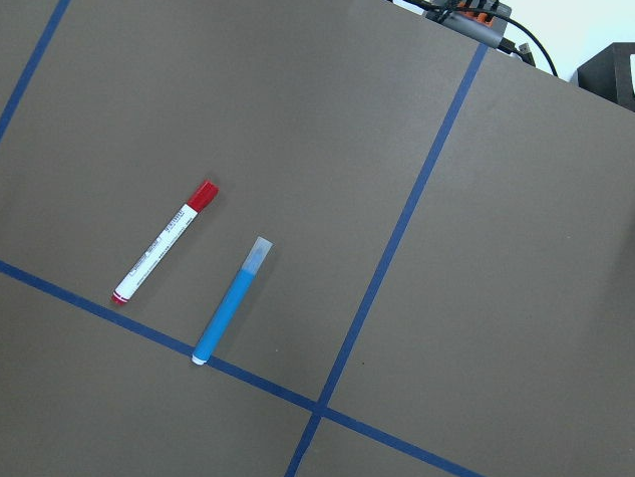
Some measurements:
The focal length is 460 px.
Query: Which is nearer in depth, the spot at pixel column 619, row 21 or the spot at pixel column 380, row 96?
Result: the spot at pixel column 380, row 96
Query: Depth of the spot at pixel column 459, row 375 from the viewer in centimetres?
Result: 45.4 cm
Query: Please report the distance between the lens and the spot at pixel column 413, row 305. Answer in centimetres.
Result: 45.6 cm
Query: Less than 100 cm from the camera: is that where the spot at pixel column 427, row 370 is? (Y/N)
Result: Y
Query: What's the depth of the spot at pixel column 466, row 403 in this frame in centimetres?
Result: 45.3 cm
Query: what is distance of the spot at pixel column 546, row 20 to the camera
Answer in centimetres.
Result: 57.8 cm
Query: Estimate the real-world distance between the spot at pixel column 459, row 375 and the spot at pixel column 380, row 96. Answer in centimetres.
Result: 28.7 cm
